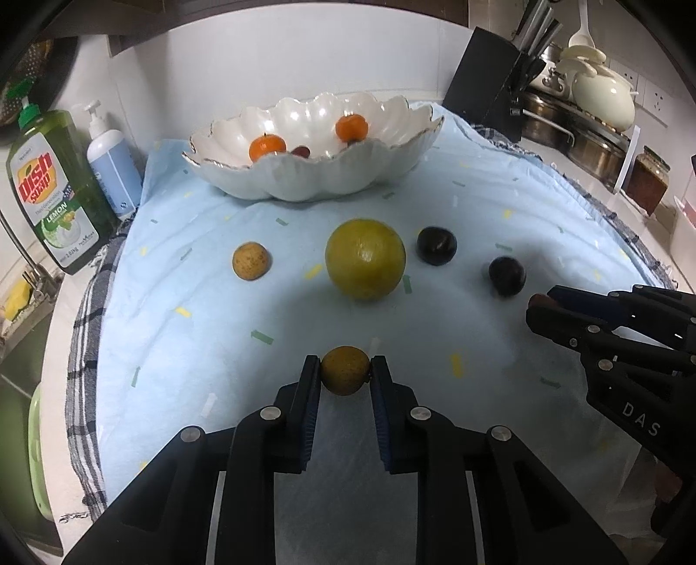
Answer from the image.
Measured in real life, the narrower of the round brown-green fruit at x=366, y=254 and the darker round grape at x=436, y=246 is the darker round grape.
With respect to the darker round grape at x=436, y=246, the orange fruit at x=266, y=144 is positioned to the left in the frame.
The scalloped white bowl at x=402, y=132 lies, in relation to the orange fruit at x=266, y=144, on the right side of it in the image.
